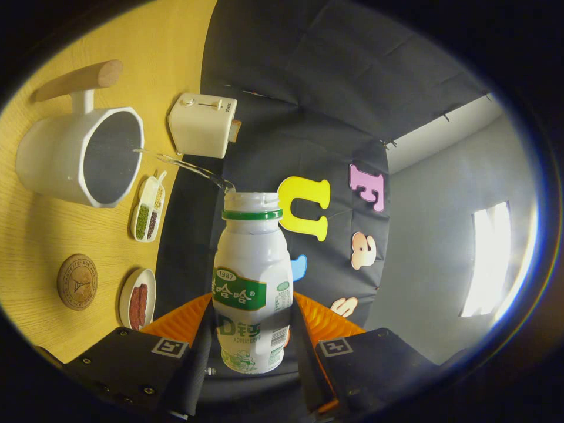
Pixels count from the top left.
- Check: the bottle nearer than 0.06 m to camera? Format: JSON
- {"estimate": false}
- Give the depth of the white toaster relative to the camera. Give it in meters. Format: JSON
- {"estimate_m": 0.54}
- What is the distance between the camera and the surface at 255,133 in meters? Format: JSON
- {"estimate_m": 1.10}
- Tell me which of the surface at 221,311 and the surface at 219,193 is more distant from the lens. Format: JSON
- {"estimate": "surface at 219,193"}
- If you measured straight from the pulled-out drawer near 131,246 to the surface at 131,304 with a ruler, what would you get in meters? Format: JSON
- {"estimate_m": null}
